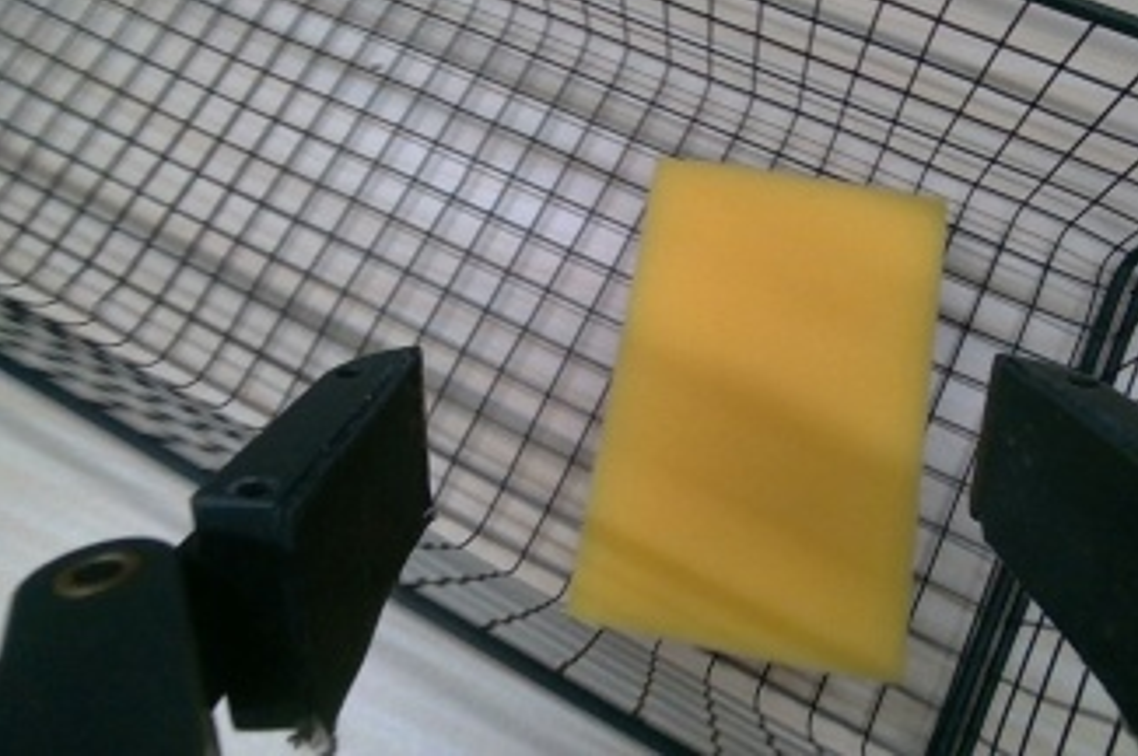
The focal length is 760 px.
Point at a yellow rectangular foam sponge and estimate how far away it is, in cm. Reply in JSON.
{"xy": [747, 537], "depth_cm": 15.5}
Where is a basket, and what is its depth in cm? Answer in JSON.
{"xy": [278, 141], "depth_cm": 22.9}
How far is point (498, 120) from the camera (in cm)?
22.3
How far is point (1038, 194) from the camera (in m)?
0.204
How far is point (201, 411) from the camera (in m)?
0.204
